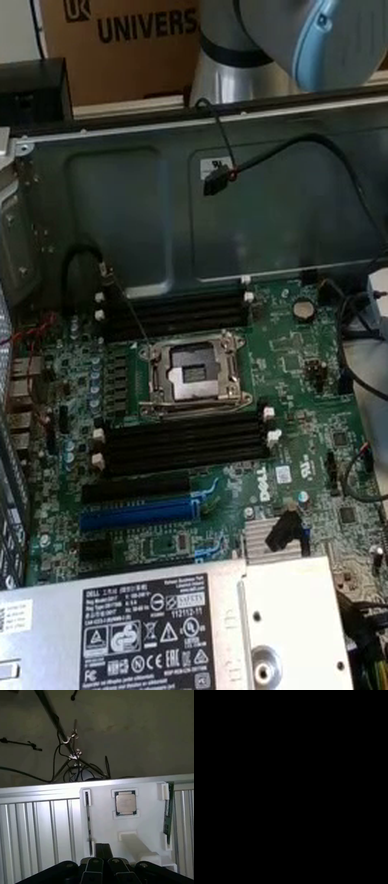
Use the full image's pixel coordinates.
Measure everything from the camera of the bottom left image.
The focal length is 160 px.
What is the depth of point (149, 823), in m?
0.353
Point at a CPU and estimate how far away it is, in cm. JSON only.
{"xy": [125, 802], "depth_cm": 33.9}
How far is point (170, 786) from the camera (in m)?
0.334
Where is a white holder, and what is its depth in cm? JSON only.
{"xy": [140, 823], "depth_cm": 35.2}
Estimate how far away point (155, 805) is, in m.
0.353
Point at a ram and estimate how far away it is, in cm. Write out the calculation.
Location: (169, 811)
Edges: (166, 835), (170, 782)
Apparent span = sqrt((170 - 166)^2 + (835 - 782)^2) = 53 px
Real span: about 11.5 cm
Depth = focal length * real span / apparent span = 160 * 11.5 / 53 = 34.7 cm
